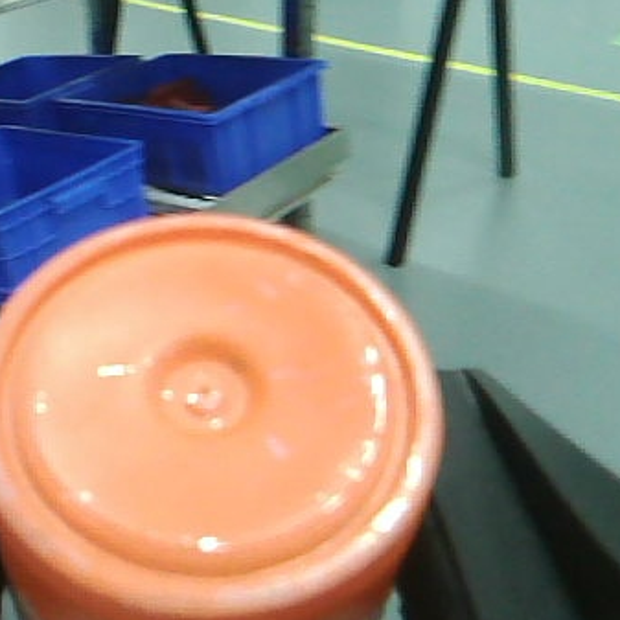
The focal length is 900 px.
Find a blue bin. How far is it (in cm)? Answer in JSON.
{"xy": [201, 153], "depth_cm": 154.8}
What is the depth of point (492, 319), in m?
2.235
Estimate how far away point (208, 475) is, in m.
0.084
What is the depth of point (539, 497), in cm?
8.6
